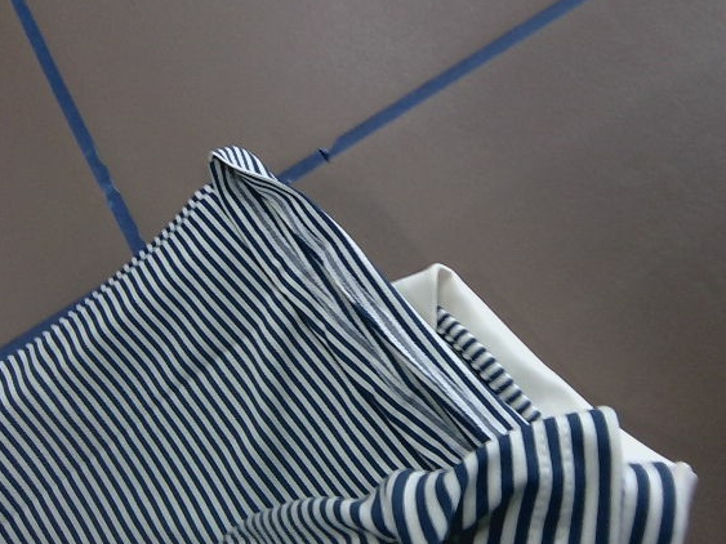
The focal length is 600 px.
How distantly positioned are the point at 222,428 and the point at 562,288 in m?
0.196

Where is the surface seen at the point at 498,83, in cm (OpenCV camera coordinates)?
(8.2, -11.4, 35.6)

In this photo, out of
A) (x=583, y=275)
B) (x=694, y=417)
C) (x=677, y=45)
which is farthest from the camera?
(x=677, y=45)

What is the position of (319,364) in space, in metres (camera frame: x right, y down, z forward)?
(-0.023, 0.049, 0.317)

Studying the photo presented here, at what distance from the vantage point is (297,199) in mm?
339

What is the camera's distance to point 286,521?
288 mm

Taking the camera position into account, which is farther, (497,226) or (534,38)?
(534,38)

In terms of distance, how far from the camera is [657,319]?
0.994 feet

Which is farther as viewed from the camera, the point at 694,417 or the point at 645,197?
the point at 645,197

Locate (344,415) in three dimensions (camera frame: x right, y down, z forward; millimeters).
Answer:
(-9, 74, 308)

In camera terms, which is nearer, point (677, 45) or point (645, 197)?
point (645, 197)

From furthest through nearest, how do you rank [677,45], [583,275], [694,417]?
[677,45] > [583,275] > [694,417]

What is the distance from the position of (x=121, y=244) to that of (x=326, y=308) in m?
0.142

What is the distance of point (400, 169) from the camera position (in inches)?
13.80

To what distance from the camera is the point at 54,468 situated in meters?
0.331

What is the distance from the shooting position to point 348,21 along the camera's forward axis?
0.387m

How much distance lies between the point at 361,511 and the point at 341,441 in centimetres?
5.1

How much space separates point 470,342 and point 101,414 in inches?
8.11

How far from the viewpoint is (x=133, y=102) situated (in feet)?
1.307

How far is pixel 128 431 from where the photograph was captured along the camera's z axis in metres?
0.329

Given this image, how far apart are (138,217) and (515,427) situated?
0.253 m

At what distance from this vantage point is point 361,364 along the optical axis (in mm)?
310

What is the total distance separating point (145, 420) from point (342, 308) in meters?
0.125
